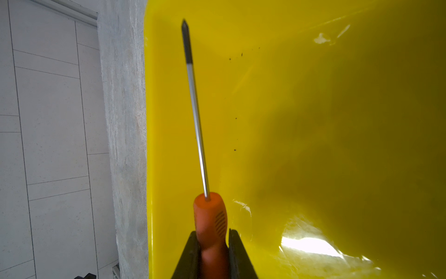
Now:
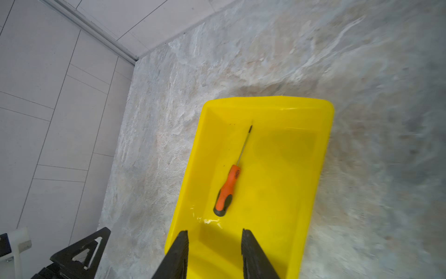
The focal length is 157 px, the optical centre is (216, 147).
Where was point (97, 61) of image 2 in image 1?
[48, 35]
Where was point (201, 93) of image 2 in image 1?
hidden
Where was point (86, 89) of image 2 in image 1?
[50, 79]
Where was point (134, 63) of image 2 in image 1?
[96, 23]
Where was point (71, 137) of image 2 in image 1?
[55, 144]
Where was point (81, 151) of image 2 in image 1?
[72, 157]
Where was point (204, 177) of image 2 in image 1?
[192, 191]
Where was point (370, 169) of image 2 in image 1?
out of view
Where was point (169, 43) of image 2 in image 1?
out of view
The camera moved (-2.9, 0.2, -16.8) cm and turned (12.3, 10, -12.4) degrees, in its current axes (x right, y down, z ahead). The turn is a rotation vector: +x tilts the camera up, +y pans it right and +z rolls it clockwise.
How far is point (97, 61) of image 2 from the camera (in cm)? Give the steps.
Match in image 1: (48, 35)
Lens distortion: small, but non-square pixels can throw off triangulation
Depth: about 57.5 cm
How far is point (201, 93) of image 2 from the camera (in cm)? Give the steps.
Match in image 1: hidden, so can't triangulate
Depth: about 38.5 cm
